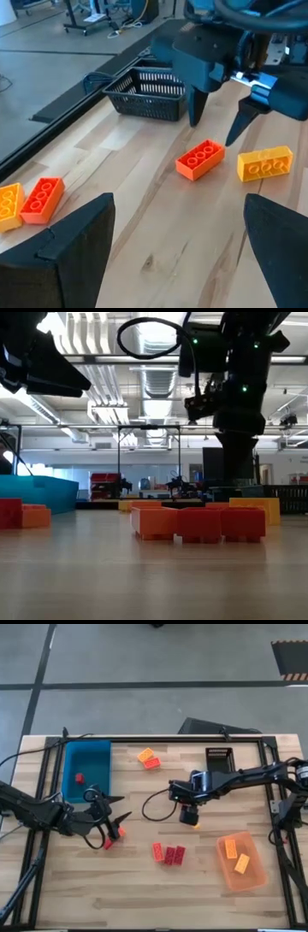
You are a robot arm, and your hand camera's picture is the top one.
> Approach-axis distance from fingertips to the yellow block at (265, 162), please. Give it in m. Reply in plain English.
Along the tool axis, the yellow block at (265, 162) sits beyond the tool tip by 0.224 m.
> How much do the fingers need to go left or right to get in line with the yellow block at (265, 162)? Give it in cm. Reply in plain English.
Lining my fingers up with the yellow block at (265, 162) takes a sideways move of 12.6 cm right.
